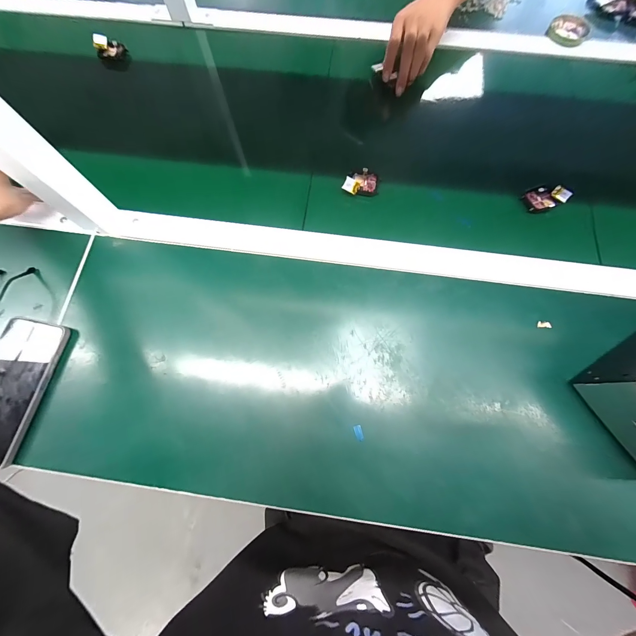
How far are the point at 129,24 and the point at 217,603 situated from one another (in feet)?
2.72

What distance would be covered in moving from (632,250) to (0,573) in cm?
144.3

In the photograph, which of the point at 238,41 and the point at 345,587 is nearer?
the point at 345,587

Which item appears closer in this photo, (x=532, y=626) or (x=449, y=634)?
(x=449, y=634)

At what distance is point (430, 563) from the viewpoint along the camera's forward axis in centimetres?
36.0

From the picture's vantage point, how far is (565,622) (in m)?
1.01

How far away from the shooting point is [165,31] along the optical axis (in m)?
0.52

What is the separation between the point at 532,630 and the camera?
1.06m

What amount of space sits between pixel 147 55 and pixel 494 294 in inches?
28.82

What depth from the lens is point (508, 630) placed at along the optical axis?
0.29 m

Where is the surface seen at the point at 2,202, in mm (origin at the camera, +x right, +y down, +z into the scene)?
(-373, -137, 339)

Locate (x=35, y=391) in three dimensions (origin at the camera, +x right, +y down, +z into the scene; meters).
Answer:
(-0.334, 0.088, 0.339)

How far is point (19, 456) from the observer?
332 mm

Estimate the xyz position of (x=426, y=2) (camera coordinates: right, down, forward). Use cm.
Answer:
(16.3, -47.3, 42.9)

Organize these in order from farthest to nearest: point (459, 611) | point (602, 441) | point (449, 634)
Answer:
point (602, 441) → point (459, 611) → point (449, 634)

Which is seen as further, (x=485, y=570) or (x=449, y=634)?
(x=485, y=570)

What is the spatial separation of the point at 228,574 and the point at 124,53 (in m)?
0.81

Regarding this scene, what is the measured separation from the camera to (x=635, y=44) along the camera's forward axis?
1.721 ft

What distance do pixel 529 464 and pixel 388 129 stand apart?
3.675 ft

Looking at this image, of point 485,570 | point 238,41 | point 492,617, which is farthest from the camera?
point 238,41

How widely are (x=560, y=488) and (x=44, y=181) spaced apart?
664mm

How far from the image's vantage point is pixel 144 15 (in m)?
0.53

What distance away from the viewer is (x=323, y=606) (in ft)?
0.85
